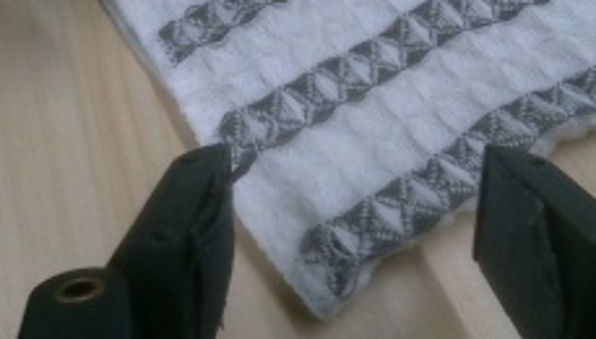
Need the closer of the surface at (x=472, y=61) and the surface at (x=329, y=288) to the camera.

Closer: the surface at (x=329, y=288)

farther from camera: the surface at (x=589, y=207) or the surface at (x=329, y=207)?

Probably the surface at (x=329, y=207).

The surface at (x=370, y=123) is how far from the camera?

I'd say 0.137 metres.

